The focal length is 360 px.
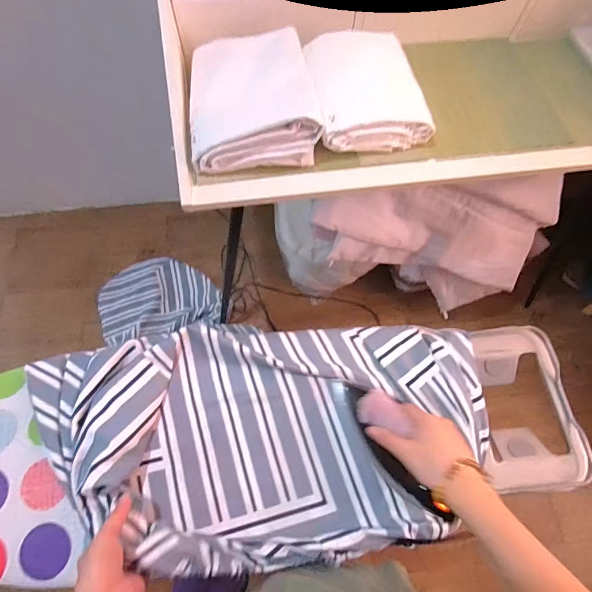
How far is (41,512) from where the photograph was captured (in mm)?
479

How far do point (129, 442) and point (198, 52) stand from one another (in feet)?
2.28

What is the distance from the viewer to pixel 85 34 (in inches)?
58.55

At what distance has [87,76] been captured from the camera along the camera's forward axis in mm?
1605

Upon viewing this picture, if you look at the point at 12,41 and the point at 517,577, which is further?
the point at 12,41

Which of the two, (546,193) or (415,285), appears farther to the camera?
(415,285)

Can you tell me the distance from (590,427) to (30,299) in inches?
80.47

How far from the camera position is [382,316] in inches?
55.23

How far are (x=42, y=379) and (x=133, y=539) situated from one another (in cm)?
26.2

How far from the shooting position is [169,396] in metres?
0.54

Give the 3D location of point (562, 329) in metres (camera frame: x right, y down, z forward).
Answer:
(1.002, 0.124, 1.361)

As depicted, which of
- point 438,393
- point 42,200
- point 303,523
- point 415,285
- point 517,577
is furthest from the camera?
point 42,200

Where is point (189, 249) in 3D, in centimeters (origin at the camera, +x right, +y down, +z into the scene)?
(-41.2, -17.9, 139.9)

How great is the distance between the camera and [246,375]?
561 mm

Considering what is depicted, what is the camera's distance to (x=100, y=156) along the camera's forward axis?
171.6 cm

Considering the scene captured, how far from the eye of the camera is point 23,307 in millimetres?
1284

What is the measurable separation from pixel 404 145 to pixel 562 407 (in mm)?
527

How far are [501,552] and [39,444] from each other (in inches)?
22.64

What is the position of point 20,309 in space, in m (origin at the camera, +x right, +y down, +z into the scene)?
(-0.974, 0.048, 1.281)

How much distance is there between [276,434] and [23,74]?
5.809 ft

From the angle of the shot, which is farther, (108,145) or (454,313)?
(108,145)

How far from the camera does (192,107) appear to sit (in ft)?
2.17

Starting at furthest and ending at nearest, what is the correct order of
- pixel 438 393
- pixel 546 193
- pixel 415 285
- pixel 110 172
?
pixel 110 172, pixel 415 285, pixel 546 193, pixel 438 393
